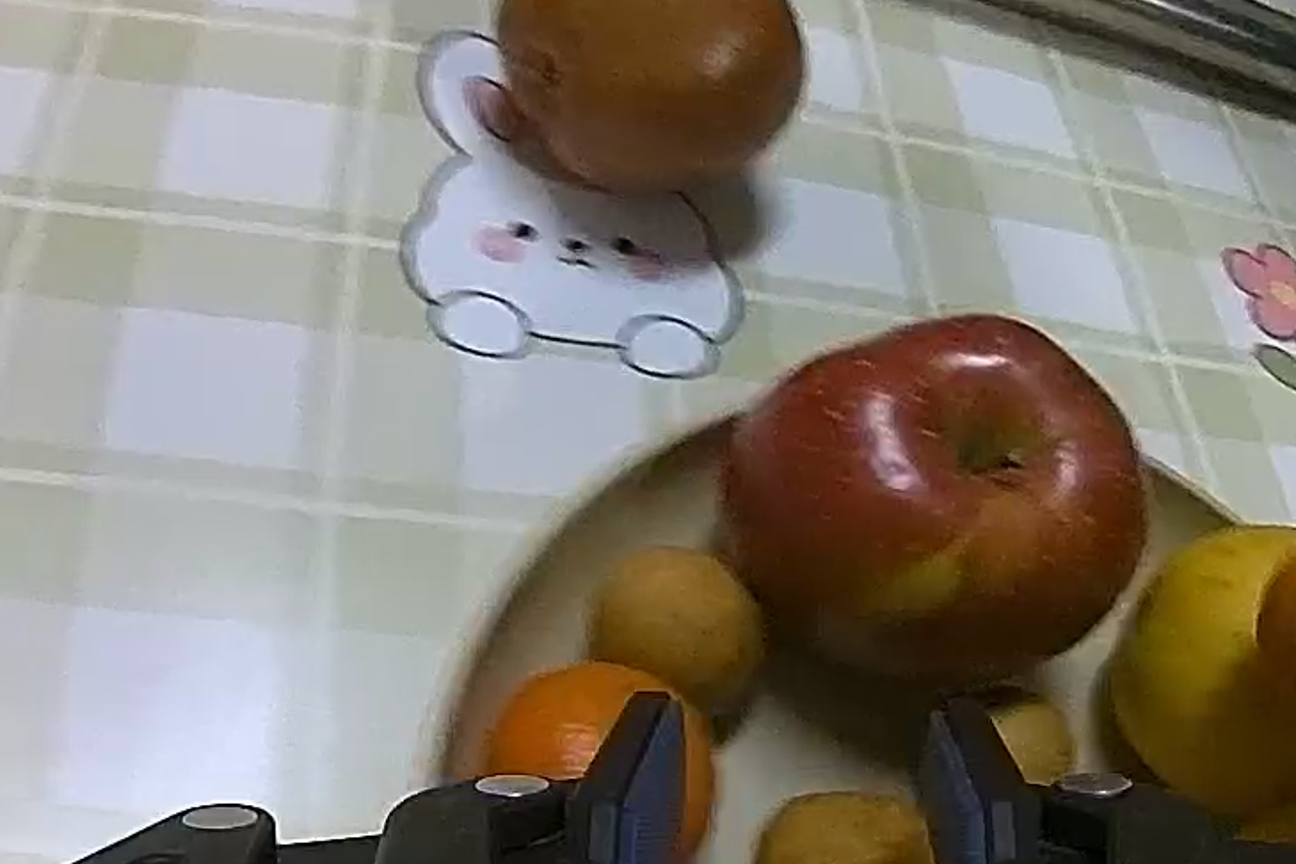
Input: After releasing the yellow lemon, which way in the camera image should the wrist move to get to the brown round fruit @ x=649, y=34, right or left?
1. left 2. right
Output: 1
Input: In a horizontally flipped copy of this photo, is the red apple to the left or right of the brown round fruit @ x=649, y=34?
1. left 2. right
Output: 1
Input: A pointer held at the yellow lemon should indicate the red apple. Which way in the image does it aim horizontally, left or right?
1. right 2. left
Output: 2
